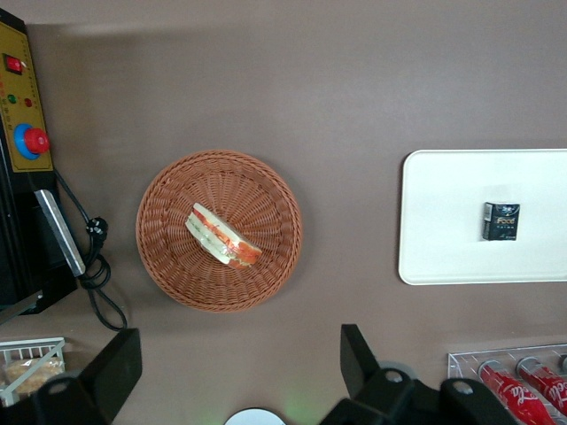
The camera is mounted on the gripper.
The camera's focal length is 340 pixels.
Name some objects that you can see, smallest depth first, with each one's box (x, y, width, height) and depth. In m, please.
1. wrapped sandwich: [185, 203, 76, 66], 0.561 m
2. black and yellow machine: [0, 9, 76, 304], 0.567 m
3. red soda can: [478, 360, 77, 65], 0.633 m
4. round wicker basket: [136, 151, 166, 161], 0.639 m
5. small black box: [482, 202, 38, 39], 0.648 m
6. white rectangular tray: [399, 149, 168, 136], 0.661 m
7. bread package: [4, 358, 60, 37], 0.669 m
8. white plastic basket: [0, 337, 65, 69], 0.687 m
9. clear plastic bin: [447, 344, 120, 80], 0.724 m

